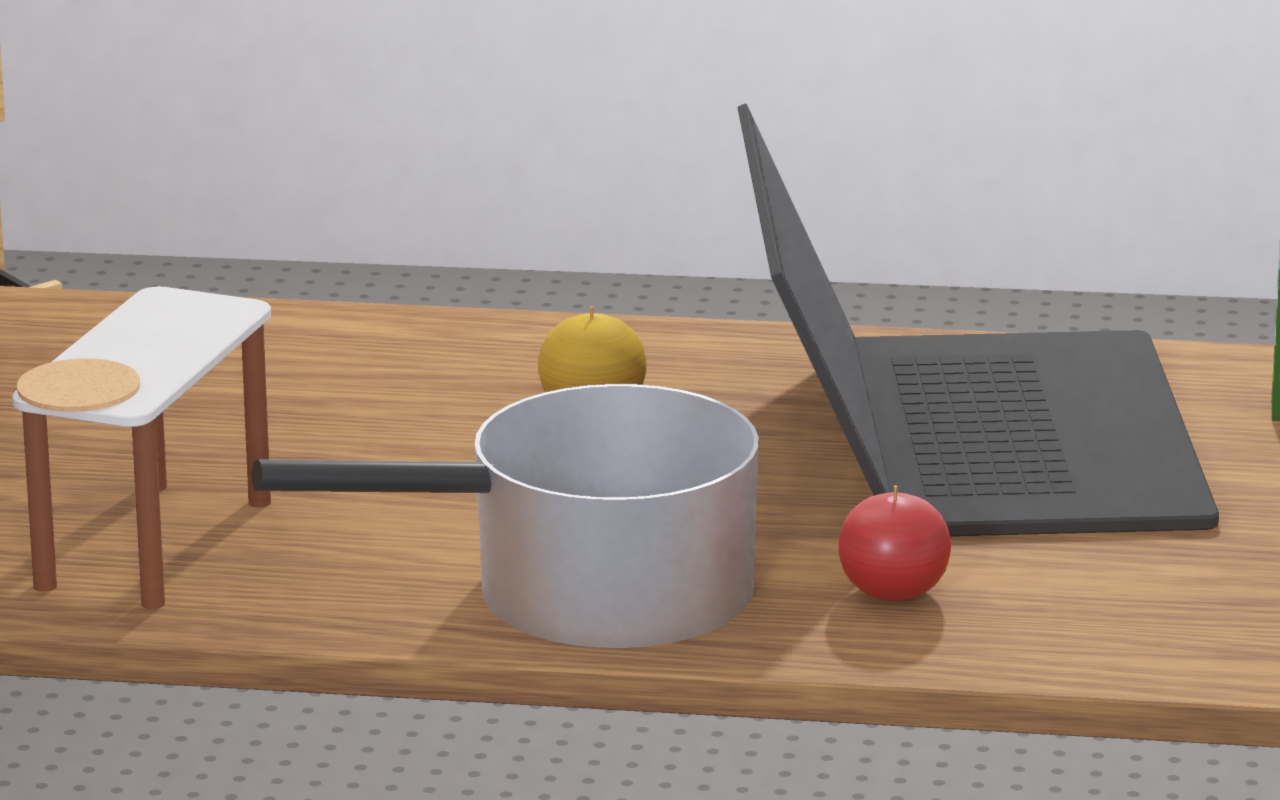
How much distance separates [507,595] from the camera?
3232mm

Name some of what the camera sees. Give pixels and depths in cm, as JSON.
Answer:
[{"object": "pot", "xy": [586, 542], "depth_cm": 317.4}]

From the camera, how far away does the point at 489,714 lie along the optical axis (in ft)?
16.410

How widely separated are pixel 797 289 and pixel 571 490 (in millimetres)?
220

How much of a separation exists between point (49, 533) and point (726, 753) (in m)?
1.738

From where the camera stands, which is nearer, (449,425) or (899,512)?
(899,512)

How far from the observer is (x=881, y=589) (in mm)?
3244

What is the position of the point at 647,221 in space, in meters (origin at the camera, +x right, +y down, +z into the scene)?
(0.010, -0.238, 6.142)

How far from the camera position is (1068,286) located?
240.49 inches

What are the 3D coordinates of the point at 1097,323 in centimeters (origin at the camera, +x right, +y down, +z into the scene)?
(59.6, -10.0, 600.7)

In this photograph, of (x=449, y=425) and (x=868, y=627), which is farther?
(x=449, y=425)

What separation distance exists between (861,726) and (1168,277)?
131.1 centimetres

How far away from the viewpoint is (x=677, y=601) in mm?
3202

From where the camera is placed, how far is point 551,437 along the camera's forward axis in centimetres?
333.9

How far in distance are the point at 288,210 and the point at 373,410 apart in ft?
8.649

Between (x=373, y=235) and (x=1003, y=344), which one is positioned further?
(x=373, y=235)

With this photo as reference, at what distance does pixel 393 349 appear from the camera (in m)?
3.700

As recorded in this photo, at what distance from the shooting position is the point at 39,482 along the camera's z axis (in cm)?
326.0
